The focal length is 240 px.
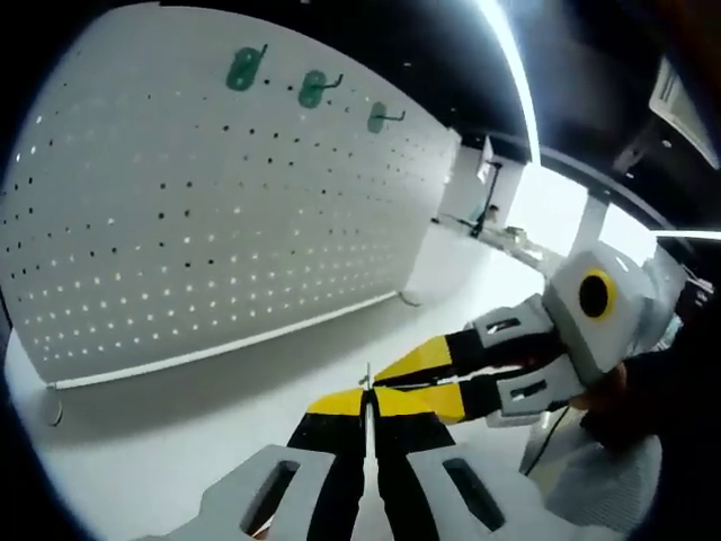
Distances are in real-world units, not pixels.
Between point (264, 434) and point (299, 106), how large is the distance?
0.33 meters

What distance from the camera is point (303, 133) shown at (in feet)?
0.69

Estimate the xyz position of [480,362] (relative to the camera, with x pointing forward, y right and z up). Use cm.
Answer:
(12.7, 7.0, -5.3)

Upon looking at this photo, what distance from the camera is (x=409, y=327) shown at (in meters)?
0.43

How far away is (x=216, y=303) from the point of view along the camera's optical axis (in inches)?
9.00

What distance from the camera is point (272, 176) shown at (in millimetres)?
211

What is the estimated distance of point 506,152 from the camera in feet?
12.83

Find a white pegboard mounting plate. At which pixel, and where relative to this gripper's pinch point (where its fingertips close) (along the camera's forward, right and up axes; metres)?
[203,225], offset (0.058, -0.148, 0.097)

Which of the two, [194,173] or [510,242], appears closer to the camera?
[194,173]

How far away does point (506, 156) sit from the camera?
12.921 feet

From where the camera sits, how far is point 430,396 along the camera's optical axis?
0.11 metres

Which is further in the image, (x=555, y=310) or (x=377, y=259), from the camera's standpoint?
(x=377, y=259)

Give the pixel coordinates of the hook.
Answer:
(367, 375)

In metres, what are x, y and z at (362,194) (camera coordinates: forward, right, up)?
(0.314, -0.004, 0.111)

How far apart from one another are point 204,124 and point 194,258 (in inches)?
4.93

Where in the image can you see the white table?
(169, 450)

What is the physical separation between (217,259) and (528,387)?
276 mm

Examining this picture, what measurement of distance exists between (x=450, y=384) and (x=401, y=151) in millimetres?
326

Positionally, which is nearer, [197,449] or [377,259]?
[197,449]

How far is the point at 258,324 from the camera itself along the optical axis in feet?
0.95
